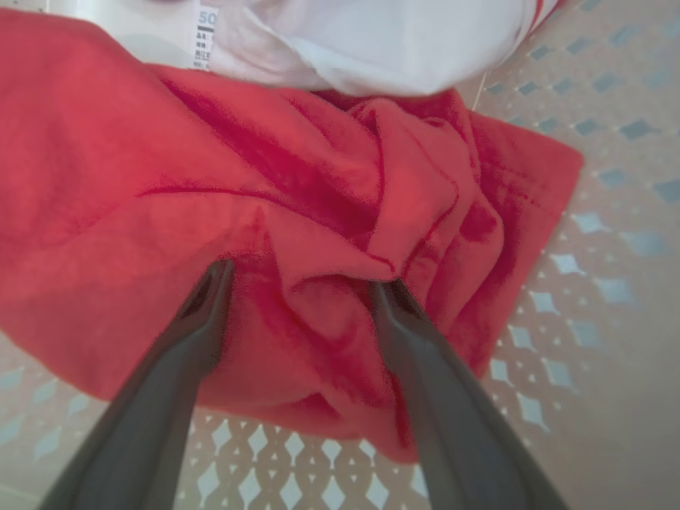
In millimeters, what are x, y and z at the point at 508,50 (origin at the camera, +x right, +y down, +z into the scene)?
(60, -73, 124)

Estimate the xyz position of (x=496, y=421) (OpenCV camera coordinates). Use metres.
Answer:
(0.026, 0.028, 0.060)

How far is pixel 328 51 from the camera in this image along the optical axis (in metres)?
0.113

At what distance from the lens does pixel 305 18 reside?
0.113 m

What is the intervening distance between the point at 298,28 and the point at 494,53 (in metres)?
0.069

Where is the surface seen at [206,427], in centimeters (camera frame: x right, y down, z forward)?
(-4.7, 6.1, 11.9)

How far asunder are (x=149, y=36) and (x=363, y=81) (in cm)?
10.8

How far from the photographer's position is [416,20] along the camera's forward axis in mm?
114

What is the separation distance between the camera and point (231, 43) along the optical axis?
129 mm

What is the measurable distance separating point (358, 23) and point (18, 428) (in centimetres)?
16.9

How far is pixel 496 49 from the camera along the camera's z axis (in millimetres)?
121

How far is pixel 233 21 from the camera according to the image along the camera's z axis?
0.123 meters

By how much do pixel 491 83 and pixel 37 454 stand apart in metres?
0.202

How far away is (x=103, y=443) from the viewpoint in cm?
5.3

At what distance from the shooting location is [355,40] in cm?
11.5

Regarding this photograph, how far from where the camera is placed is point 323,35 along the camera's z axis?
115 mm
